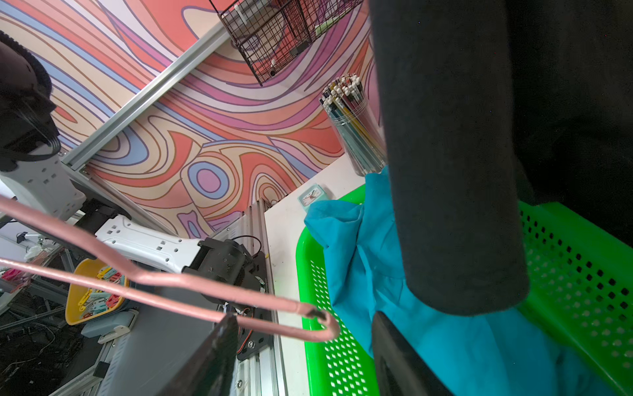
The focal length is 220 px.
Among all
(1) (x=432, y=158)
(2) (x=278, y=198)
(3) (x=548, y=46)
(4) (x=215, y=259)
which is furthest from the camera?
(2) (x=278, y=198)

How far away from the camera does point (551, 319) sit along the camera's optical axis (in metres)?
0.216

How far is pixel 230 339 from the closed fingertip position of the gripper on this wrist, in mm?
33

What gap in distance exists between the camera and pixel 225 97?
546 mm

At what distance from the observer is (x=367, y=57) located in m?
0.576

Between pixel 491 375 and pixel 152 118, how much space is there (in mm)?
705

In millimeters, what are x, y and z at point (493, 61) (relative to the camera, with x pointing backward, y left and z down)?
(-62, -53, -36)

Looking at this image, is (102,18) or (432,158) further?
(102,18)

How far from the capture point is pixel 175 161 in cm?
59.2

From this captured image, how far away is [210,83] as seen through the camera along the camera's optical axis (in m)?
0.523

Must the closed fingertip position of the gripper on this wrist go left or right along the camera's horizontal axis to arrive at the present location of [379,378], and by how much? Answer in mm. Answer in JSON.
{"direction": "right", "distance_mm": 28}

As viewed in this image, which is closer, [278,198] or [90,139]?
[90,139]

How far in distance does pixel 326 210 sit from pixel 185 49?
45.5cm

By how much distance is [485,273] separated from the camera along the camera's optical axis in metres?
0.085

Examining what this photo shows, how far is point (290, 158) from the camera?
26.19 inches

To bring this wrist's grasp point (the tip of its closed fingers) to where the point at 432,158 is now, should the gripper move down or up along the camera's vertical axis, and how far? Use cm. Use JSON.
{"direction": "up", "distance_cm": 6.2}

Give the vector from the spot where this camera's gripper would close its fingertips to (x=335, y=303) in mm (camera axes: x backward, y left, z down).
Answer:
(-171, -35, 68)

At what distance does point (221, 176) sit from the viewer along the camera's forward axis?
0.643m

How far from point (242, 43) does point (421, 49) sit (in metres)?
0.516

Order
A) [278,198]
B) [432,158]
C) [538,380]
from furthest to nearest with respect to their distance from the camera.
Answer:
[278,198], [538,380], [432,158]

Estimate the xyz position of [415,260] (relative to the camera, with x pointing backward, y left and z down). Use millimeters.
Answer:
(-94, -47, 25)

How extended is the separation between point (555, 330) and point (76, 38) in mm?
825

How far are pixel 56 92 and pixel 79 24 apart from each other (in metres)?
0.143

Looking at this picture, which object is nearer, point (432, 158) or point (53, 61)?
point (432, 158)

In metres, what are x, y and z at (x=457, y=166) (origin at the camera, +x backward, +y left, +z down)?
(-0.070, -0.048, -0.009)

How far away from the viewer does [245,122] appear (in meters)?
0.585

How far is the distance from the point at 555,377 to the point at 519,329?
0.106ft
